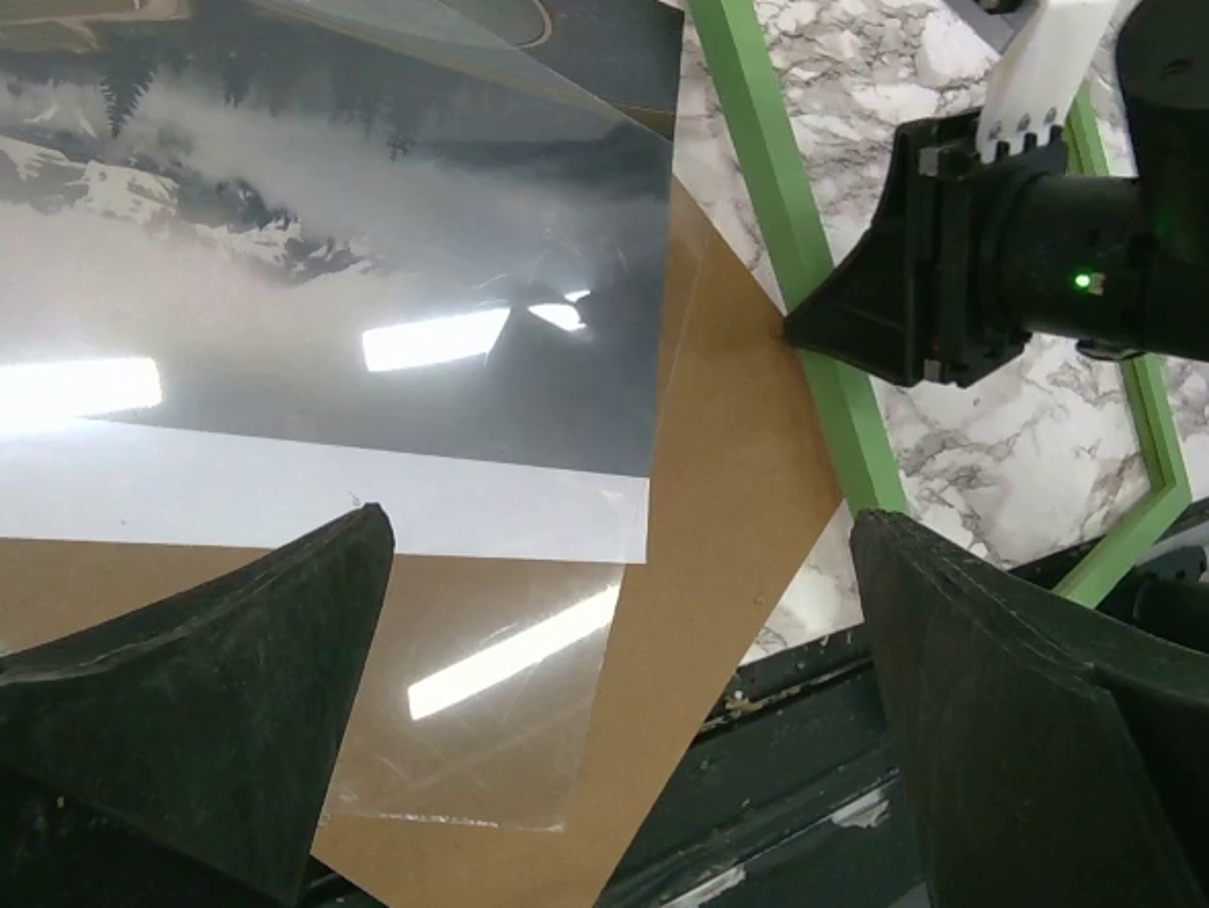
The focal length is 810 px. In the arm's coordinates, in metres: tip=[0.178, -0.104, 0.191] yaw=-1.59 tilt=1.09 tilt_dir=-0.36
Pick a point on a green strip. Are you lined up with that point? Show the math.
Green strip: pixel (722, 9)
Spot straight below the gripper: (388, 528)
Gap right in the image ≈ 0.134 m
Gap up in the image ≈ 0.236 m
Image right, in the arm's axes = (cos(yaw), sin(yaw)) = (cos(-1.59), sin(-1.59)) = (-0.019, -1.000)
Image up, in the arm's axes = (-sin(yaw), cos(yaw)) = (1.000, -0.019)
Move = gap right × image right + gap up × image up = 0.134 × (-0.019, -1.000) + 0.236 × (1.000, -0.019) = (0.233, -0.138) m
Target = tip + move = (0.178, -0.104) + (0.233, -0.138) = (0.411, -0.242) m
Distance to move = √(0.233² + (-0.138)²) = 0.271 m
Lined up (within 0.02 m)? 0.271 ≥ 0.02, so no
